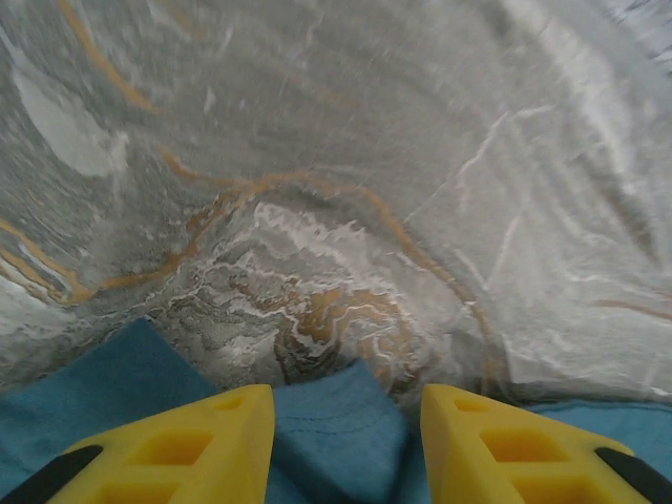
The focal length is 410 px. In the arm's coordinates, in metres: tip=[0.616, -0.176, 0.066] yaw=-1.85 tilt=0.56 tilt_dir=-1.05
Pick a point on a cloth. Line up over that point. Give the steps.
Cloth: at (347, 448)
Spot straight below the gripper: (305, 367)
Gap right in the image ≈ 0.010 m
Gap up in the image ≈ -0.023 m
Image right, in the arm's axes = (cos(yaw), sin(yaw)) = (cos(-1.85), sin(-1.85)) = (-0.276, -0.961)
Image up, in the arm's axes = (-sin(yaw), cos(yaw)) = (0.961, -0.276)
Move = gap right × image right + gap up × image up = 0.010 × (-0.276, -0.961) + (-0.023) × (0.961, -0.276) = (-0.025, -0.003) m
Target = tip + move = (0.616, -0.176) + (-0.025, -0.003) = (0.591, -0.179) m
Length of the move = √((-0.025)² + (-0.003)²) = 0.025 m
Lined up already (within 0.02 m)? 0.025 ≥ 0.02, so no
